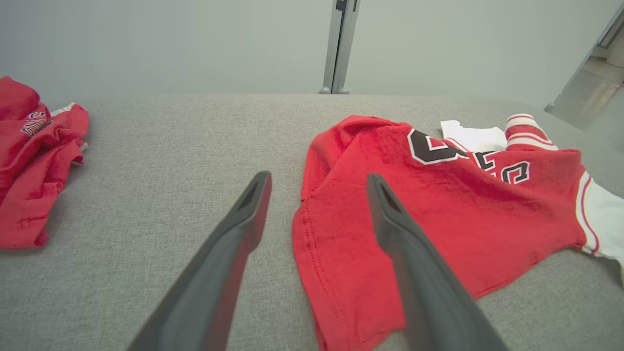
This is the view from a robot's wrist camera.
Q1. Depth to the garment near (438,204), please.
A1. 23.1cm

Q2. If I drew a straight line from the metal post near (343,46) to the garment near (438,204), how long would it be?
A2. 64.7cm

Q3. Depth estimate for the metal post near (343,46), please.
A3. 72.9cm

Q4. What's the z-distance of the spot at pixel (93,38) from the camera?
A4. 57.9cm

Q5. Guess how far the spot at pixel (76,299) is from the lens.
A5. 15.0cm

